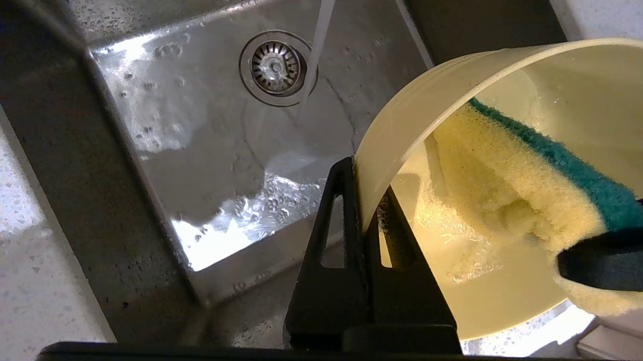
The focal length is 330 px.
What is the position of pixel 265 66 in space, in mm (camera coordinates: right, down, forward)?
(-85, -176, 481)

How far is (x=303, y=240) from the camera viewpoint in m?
0.463

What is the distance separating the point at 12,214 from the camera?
0.687 ft

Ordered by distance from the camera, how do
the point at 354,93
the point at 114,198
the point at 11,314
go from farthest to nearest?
the point at 354,93, the point at 114,198, the point at 11,314

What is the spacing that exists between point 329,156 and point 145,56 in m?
0.289

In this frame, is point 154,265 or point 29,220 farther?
point 154,265

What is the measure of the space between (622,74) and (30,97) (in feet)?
1.231

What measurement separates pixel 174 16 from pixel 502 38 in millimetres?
427

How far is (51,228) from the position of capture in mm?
218

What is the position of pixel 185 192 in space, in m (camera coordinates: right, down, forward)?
(-0.187, 0.010, 0.442)

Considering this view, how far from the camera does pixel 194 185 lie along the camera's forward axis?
0.445m

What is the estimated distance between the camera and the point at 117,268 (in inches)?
11.00

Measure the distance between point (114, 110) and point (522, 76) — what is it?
1.529 ft

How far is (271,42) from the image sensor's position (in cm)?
48.6

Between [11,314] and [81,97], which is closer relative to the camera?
[11,314]

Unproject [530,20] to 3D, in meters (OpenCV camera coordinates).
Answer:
(0.230, -0.183, 0.359)

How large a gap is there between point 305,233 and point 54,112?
310mm

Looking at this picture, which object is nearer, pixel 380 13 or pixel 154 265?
pixel 154 265

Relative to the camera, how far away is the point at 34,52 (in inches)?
11.87

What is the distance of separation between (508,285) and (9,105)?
34.0 centimetres

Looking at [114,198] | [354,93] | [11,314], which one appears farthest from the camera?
[354,93]

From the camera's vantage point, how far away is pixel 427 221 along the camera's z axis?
165mm

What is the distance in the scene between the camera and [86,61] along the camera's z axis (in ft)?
1.368
